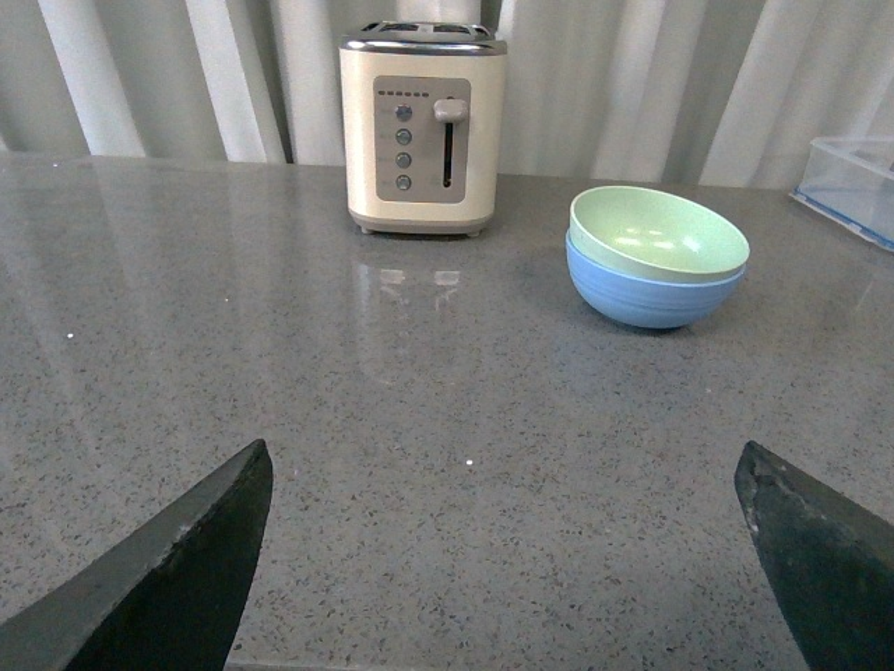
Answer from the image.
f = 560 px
Input: Advance the TCP 200 mm along its approach direction: would it remain short of the green bowl at [657, 232]? Write 1 for yes and 0 for no.
Output: 1
Input: The gripper tips — how far from the blue bowl at [650, 294]?
Output: 322 mm
Input: Checking alignment with the green bowl at [657, 232]: does the arm go left or right?
Output: right
